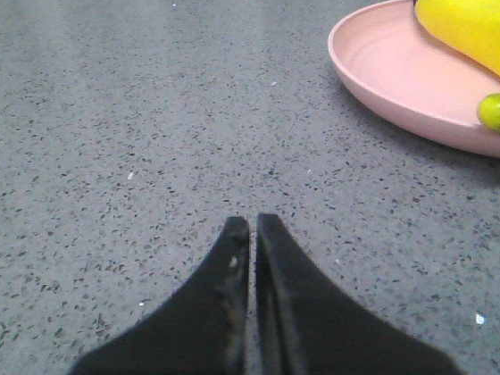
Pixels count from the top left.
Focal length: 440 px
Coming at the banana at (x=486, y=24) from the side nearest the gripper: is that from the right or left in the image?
left
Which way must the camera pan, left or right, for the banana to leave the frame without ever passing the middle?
left
